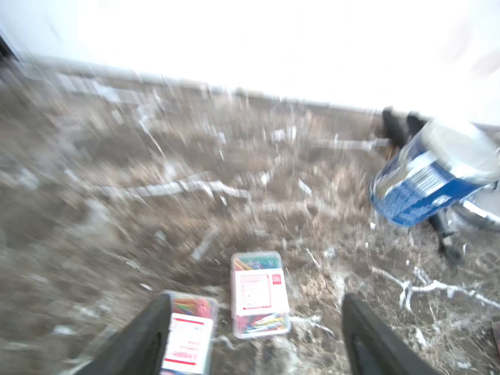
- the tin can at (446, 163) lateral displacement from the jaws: 19.4 cm right.
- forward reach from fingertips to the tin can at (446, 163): 13.8 cm.
